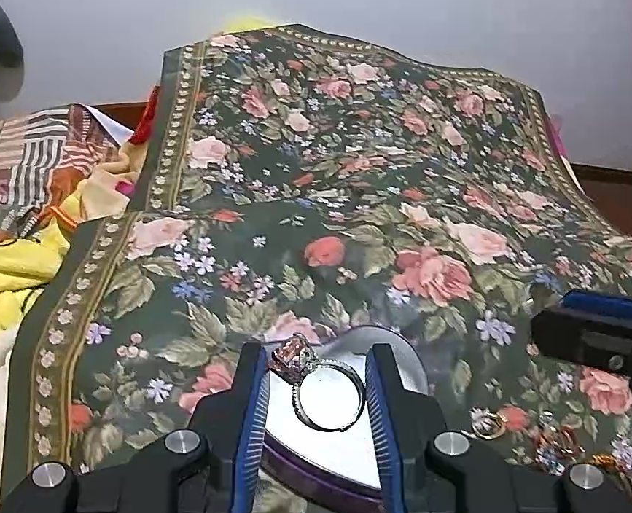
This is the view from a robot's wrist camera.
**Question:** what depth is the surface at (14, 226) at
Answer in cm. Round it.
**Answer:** ~63 cm

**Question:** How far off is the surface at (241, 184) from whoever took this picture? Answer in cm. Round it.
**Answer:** ~53 cm

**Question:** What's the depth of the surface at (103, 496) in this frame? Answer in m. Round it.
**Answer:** ~0.06 m

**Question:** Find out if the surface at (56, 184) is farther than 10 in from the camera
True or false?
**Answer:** True

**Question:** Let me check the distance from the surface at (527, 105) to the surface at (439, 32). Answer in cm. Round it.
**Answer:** ~78 cm

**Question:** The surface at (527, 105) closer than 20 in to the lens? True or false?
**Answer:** False

